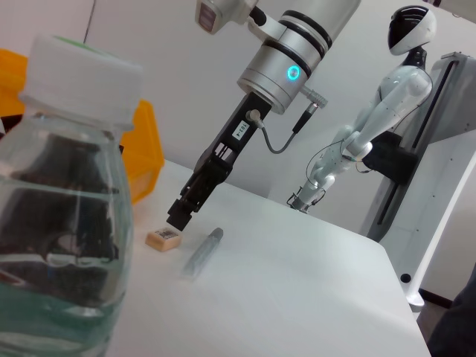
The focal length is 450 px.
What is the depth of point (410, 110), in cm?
180.2
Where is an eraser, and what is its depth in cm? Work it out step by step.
Position in the image: (162, 238)
Endpoints: (147, 245), (179, 234)
Span in the image = sqrt((179 - 147)^2 + (245 - 234)^2) = 34 px
Physical span ≈ 3.4 cm
Distance from the camera = focal length * physical span / span in the image = 450 * 3.4 / 34 = 45.0 cm
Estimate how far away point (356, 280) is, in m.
0.551
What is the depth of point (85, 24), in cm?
78.6
